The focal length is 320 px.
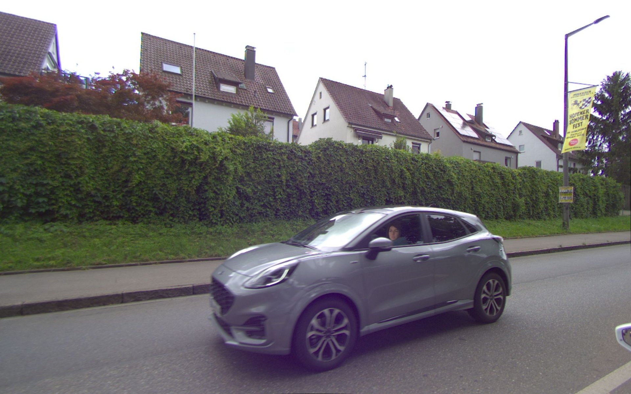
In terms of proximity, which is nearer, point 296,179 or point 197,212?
point 197,212

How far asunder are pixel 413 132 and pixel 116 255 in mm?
27685

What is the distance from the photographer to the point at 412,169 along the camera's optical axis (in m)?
14.8

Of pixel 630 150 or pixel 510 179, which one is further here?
pixel 630 150

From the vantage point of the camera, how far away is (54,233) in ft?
26.0

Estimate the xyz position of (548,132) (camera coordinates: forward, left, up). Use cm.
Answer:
(5090, -3625, 1018)

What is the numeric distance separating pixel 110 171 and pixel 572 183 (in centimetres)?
2708

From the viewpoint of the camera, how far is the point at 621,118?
3476cm

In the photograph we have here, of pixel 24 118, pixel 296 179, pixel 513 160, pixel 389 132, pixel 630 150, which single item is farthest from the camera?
pixel 513 160

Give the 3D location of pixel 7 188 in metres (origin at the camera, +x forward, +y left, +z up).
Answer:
(8.00, 7.68, 0.25)

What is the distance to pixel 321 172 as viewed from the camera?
12609mm

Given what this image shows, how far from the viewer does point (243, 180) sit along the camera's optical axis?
433 inches

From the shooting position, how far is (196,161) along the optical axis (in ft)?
32.8

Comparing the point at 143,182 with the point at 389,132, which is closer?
the point at 143,182

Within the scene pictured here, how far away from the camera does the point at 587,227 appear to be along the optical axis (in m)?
19.5

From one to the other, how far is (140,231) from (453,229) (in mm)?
8124

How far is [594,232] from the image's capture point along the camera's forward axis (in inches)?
683

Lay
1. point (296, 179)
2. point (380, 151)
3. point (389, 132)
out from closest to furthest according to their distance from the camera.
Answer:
point (296, 179), point (380, 151), point (389, 132)

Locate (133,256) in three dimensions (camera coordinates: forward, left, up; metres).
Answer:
(7.71, 4.40, -1.32)

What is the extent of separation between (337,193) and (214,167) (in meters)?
4.84

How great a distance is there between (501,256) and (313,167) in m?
8.62

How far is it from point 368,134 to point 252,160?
1861cm

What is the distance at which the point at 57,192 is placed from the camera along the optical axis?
27.9 feet
